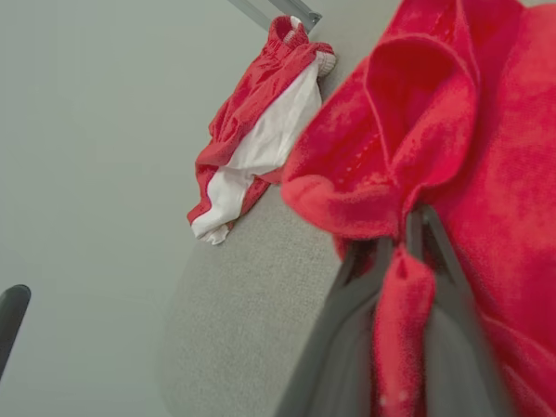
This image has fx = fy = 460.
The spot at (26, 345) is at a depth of 31.5 inches.
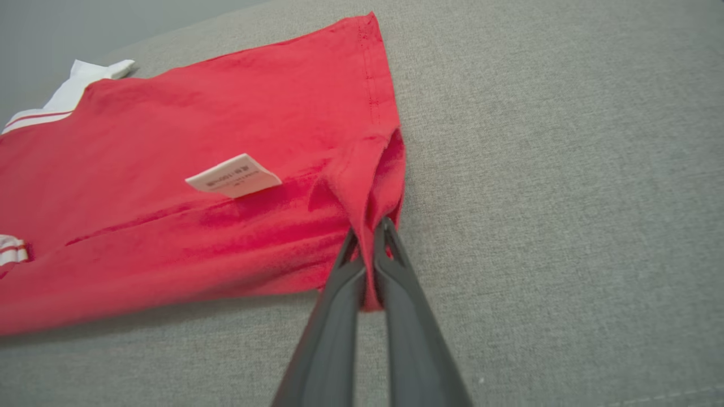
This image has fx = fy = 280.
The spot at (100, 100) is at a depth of 9.6 inches.
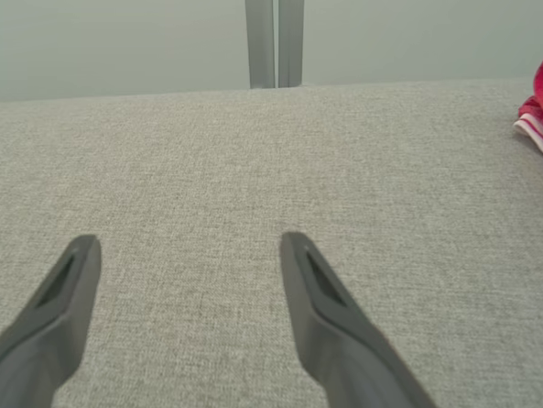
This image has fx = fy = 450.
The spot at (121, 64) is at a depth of 25.7 inches.
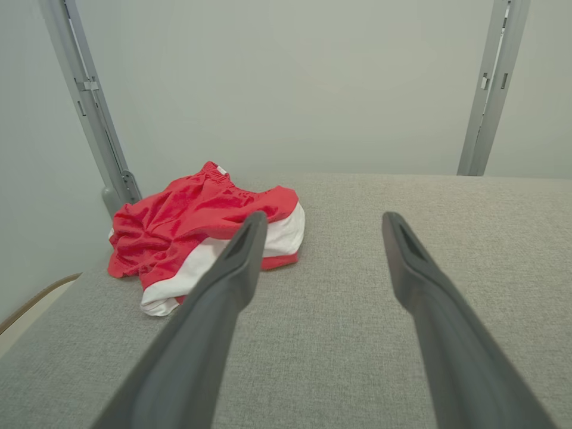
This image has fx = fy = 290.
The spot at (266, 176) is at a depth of 20.2 inches.
